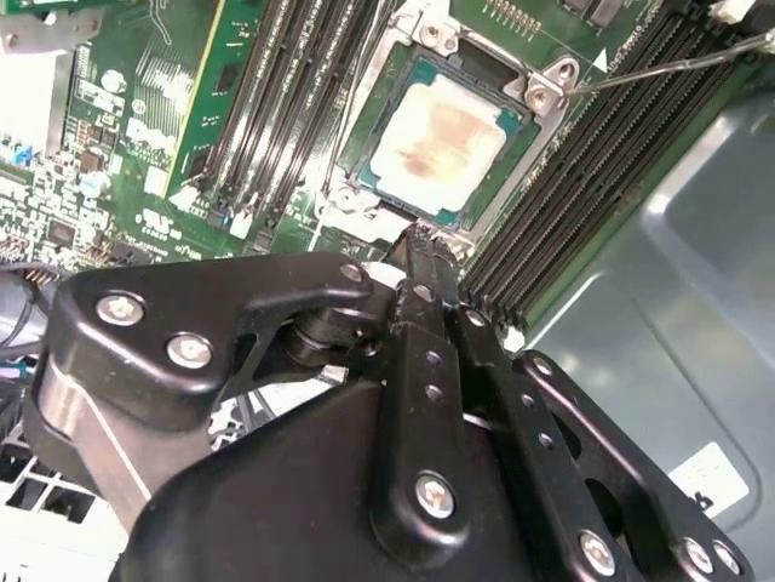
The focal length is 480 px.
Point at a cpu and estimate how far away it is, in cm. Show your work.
Position in the image: (434, 137)
Edge pixels: (405, 209), (467, 88)
Span in the image = √((467 − 405)² + (209 − 88)²) = 136 px
Real span ≈ 5.2 cm
Depth = focal length × real span / span in the image = 480 × 5.2 / 136 = 18.4 cm
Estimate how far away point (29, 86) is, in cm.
17.2
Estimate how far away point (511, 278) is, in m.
0.227
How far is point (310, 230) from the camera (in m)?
0.215
